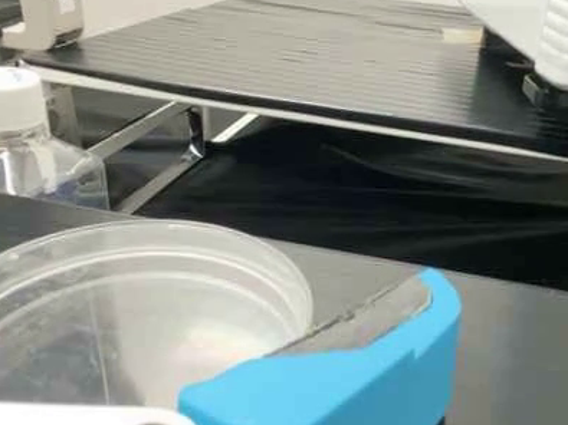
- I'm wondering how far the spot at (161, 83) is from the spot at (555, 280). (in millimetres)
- 356 millimetres
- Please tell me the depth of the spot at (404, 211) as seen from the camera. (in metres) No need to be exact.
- 0.67 metres
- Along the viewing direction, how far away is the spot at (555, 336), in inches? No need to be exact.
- 7 inches
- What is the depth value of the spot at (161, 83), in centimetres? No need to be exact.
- 45 centimetres
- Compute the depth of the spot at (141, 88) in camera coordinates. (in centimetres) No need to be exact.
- 46 centimetres
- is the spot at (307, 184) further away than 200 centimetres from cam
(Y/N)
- N
